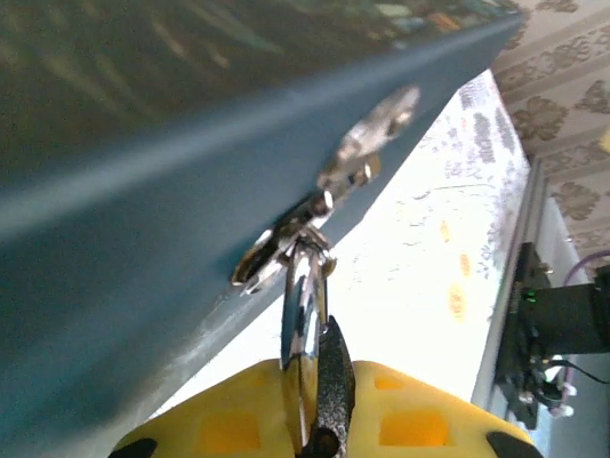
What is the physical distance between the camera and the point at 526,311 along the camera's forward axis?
0.41 metres

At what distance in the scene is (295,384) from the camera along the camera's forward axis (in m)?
0.07

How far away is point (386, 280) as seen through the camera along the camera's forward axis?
271 millimetres

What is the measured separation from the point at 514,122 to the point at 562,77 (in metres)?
0.09

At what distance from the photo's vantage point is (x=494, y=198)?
0.46 meters

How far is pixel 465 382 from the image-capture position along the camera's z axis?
1.044 feet

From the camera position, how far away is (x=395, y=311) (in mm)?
271

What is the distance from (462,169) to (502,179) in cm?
11.1

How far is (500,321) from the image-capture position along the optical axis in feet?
1.30

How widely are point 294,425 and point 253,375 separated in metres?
0.02

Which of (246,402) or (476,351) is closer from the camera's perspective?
(246,402)

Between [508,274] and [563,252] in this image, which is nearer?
[508,274]

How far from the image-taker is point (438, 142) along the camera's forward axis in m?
0.38

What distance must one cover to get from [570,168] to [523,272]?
0.28 metres

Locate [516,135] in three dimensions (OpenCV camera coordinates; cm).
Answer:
(28.2, -12.5, 58.2)

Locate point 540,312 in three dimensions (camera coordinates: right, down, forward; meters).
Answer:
(0.218, 0.077, 0.406)

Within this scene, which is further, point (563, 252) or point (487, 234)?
point (563, 252)

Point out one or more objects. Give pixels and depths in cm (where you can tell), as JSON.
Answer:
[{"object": "padlock", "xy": [332, 399], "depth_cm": 7.0}, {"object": "shackle", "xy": [301, 296]}, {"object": "hasp", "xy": [371, 136]}]
